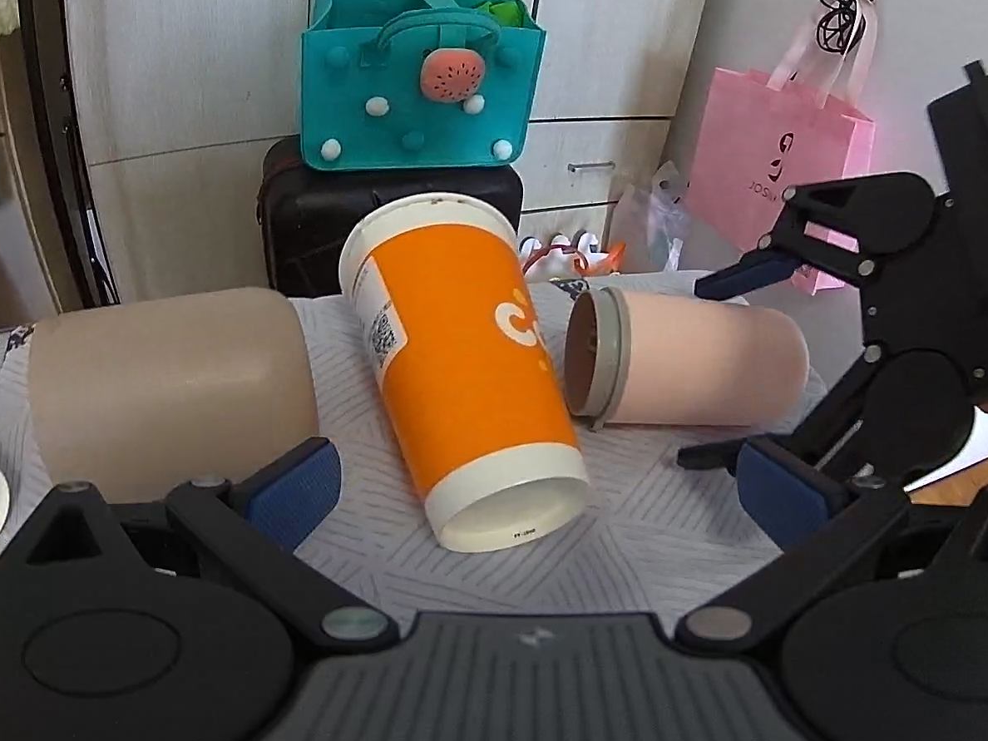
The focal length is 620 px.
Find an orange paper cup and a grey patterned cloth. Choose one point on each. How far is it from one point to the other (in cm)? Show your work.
Orange paper cup: at (471, 368), depth ≈ 21.6 cm
Grey patterned cloth: at (609, 535), depth ≈ 24.1 cm
Gap in the image plane ≈ 9.0 cm
Depth gap = 24.1 - 21.6 = 2.5 cm
Total distance = √(gap in the image plane² + depth gap²) = √(9.0² + 2.5²) = 9.3 cm
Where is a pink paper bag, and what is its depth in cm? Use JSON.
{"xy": [783, 160], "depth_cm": 83.2}
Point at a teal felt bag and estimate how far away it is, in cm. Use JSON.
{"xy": [426, 94], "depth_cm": 67.6}
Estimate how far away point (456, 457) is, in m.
0.198
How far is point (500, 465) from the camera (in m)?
0.193
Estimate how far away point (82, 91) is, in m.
0.653
